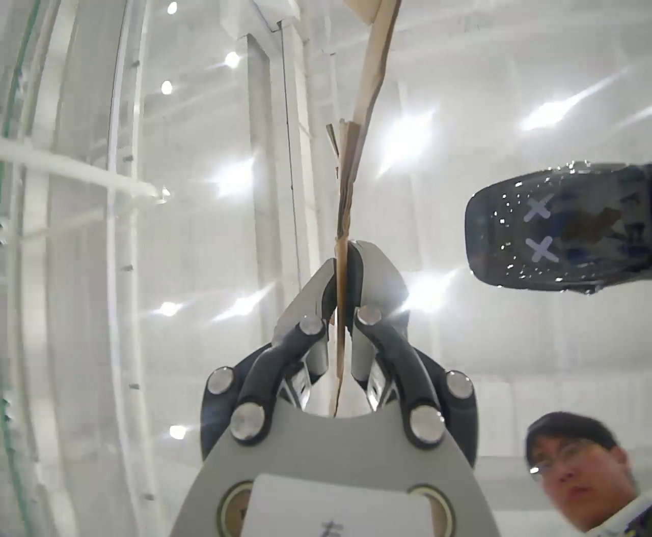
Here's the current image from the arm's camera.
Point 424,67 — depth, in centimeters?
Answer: ~312 centimeters
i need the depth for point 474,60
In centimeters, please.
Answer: ~287 centimeters
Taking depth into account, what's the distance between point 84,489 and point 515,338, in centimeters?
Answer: ~575 centimeters
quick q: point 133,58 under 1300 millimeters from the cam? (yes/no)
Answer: No
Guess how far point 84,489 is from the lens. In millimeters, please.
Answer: ~2661 millimeters
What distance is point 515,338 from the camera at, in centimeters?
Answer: ~280 centimeters
